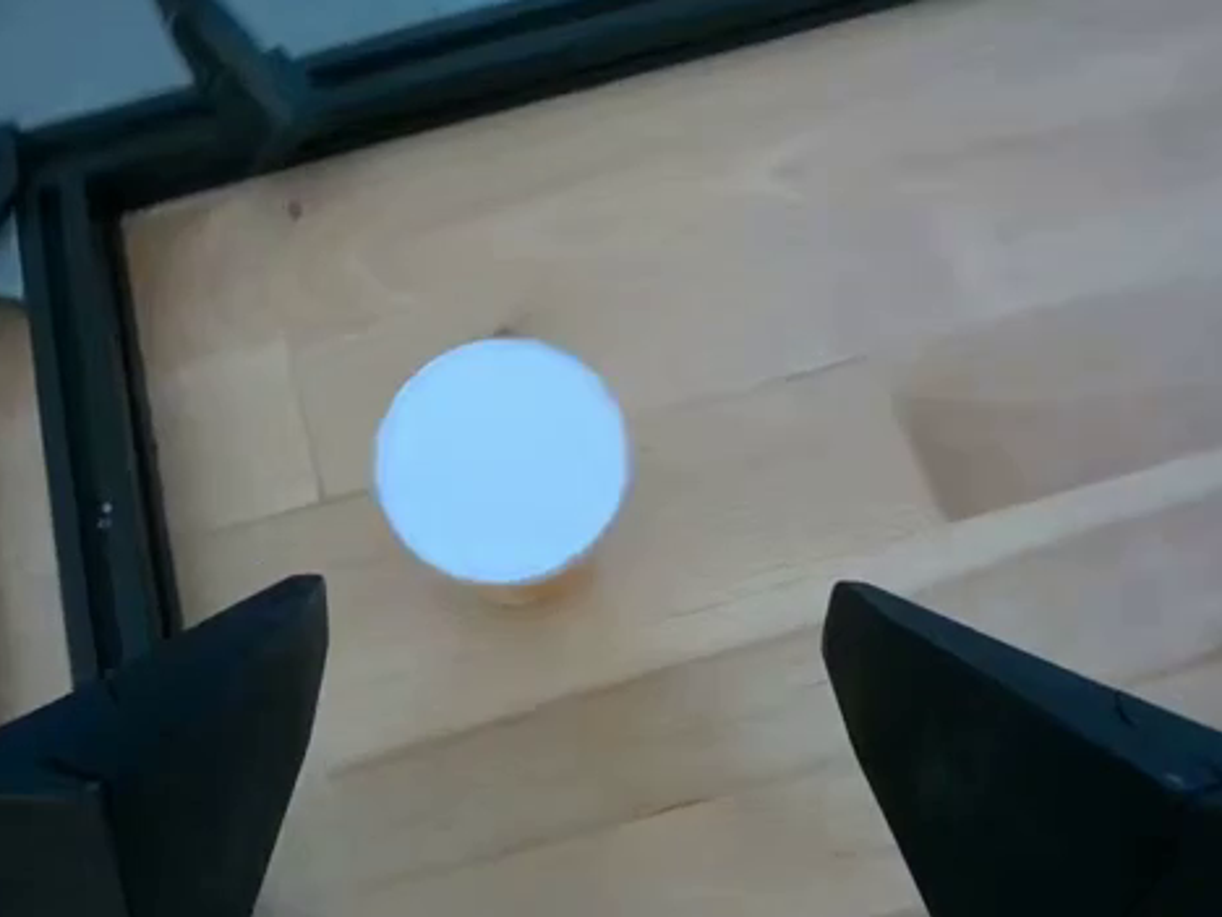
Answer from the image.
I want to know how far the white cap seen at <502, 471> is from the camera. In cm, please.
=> 14.9
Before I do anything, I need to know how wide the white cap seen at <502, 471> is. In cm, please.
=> 4.4
